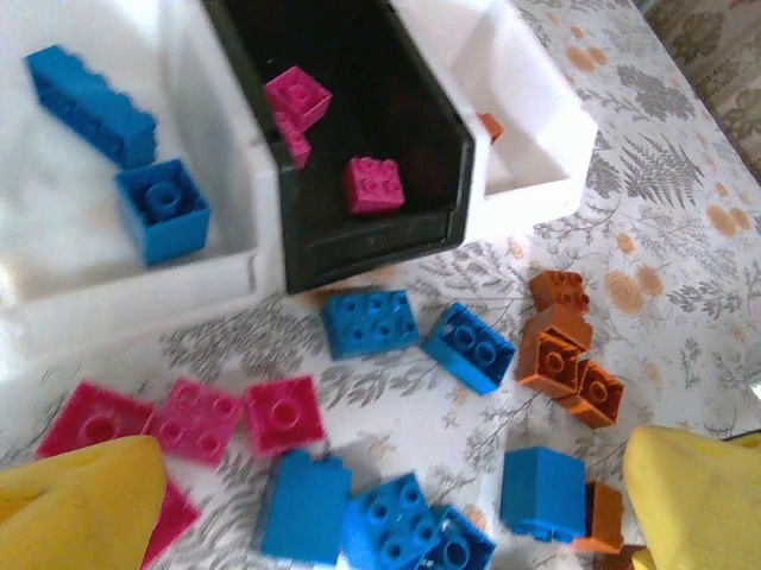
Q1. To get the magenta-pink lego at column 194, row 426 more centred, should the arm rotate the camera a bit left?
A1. yes

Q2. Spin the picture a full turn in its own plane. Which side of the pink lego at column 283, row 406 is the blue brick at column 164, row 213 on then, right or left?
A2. left

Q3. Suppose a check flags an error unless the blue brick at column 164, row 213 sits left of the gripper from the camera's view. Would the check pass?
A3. yes

